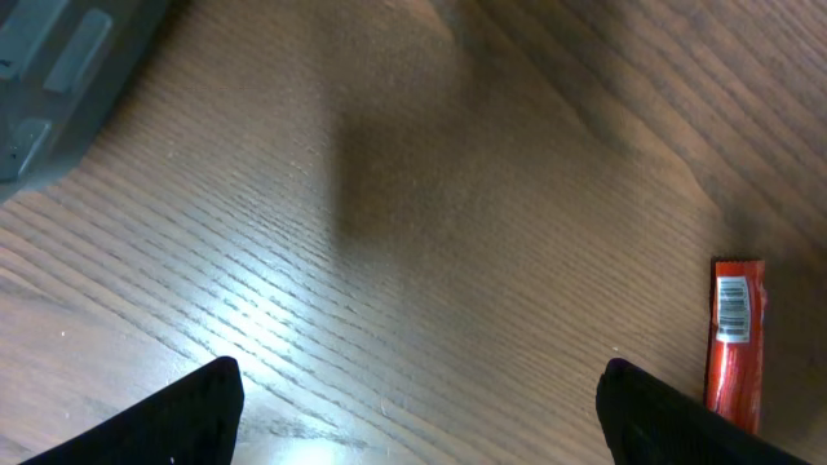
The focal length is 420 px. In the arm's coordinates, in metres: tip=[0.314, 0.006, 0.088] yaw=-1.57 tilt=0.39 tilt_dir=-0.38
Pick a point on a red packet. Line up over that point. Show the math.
Red packet: pixel (739, 297)
Spot straight below the gripper: (381, 284)
Error right in the picture: about 0.184 m
Error up in the picture: about -0.009 m
Picture right, in the arm's axes = (cos(yaw), sin(yaw)) = (cos(-1.57), sin(-1.57)) = (0.001, -1.000)
Picture up, in the arm's axes = (-sin(yaw), cos(yaw)) = (1.000, 0.001)
Move = error right * picture right + error up * picture up = 0.184 * (0.001, -1.000) + (-0.009) * (1.000, 0.001) = (-0.009, -0.184) m
Goal = tip + move = (0.314, 0.006) + (-0.009, -0.184) = (0.305, -0.178) m
Distance to move = sqrt((-0.009)^2 + (-0.184)^2) = 0.184 m
Lined up to begin with (within 0.02 m)? 0.184 >= 0.02, so no
